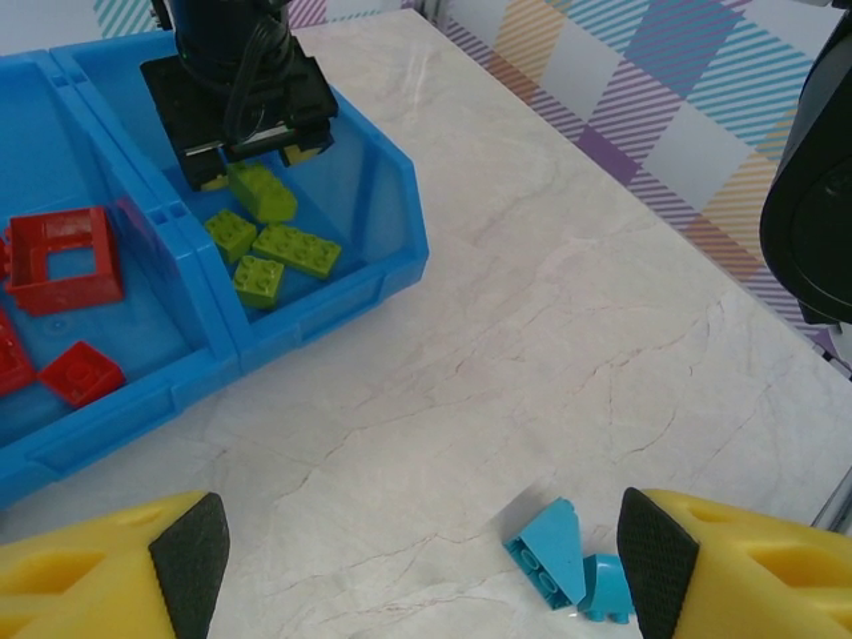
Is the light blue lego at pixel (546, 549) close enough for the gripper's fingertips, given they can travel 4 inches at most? No
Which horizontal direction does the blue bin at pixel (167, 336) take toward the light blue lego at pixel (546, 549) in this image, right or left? Right
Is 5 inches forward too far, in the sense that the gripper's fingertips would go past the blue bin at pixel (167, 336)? No
